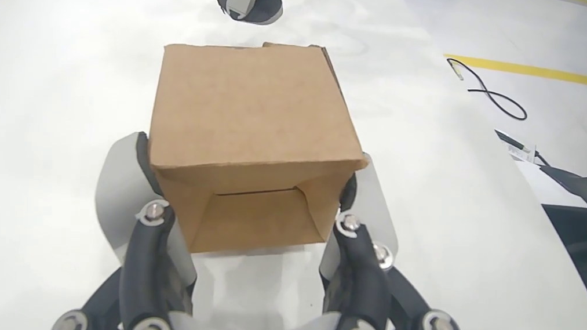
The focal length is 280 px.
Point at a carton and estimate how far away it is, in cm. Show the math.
Pixel: (252, 124)
Edges: (147, 149), (361, 146)
Span in the image = √((361 - 147)² + (149 - 146)²) = 214 px
Real span ≈ 7.6 cm
Distance from the camera = focal length × real span / span in the image = 280 × 7.6 / 214 = 9.9 cm
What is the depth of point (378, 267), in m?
0.075
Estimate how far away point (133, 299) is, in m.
0.065
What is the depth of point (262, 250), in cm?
17.1
